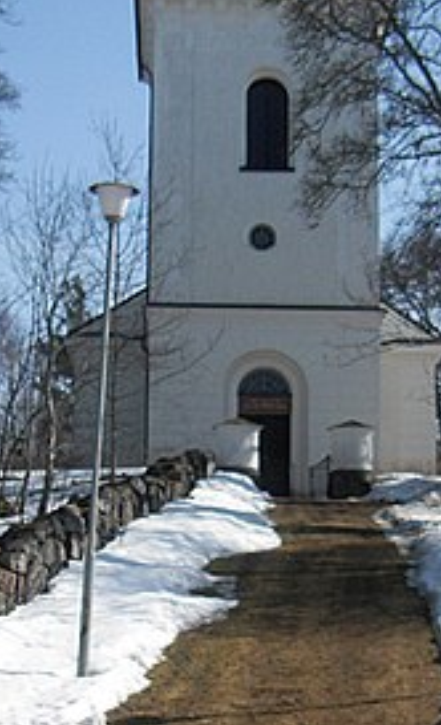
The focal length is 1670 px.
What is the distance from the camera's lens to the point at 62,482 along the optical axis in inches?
1311

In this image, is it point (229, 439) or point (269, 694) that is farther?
point (229, 439)

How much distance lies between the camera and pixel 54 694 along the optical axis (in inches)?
426

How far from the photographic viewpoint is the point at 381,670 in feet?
40.9

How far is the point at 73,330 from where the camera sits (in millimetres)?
30035

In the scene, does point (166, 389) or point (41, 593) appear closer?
point (41, 593)

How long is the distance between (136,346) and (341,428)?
17.4 ft

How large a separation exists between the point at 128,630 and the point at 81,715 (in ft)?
11.5

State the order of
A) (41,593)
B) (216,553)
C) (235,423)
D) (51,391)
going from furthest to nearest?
(235,423) > (51,391) > (216,553) > (41,593)

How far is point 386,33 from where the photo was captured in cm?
2769

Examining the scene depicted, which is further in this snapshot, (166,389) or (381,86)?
(166,389)

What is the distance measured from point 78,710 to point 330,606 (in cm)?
598

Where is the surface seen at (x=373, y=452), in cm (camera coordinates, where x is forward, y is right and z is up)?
(3811, 347, -204)

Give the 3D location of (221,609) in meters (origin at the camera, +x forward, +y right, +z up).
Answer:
(15.55, 0.01, -2.28)

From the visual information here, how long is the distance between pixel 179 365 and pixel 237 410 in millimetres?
1841

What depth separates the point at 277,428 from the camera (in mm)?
39891

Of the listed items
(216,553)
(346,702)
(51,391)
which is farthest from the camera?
(51,391)

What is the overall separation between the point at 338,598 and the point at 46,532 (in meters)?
2.90

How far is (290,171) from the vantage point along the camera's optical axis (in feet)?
131

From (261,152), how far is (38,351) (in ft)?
48.1

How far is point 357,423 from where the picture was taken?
38.3m

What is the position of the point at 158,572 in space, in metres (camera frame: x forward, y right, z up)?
(17.17, -0.64, -2.14)

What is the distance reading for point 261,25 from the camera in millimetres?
39822
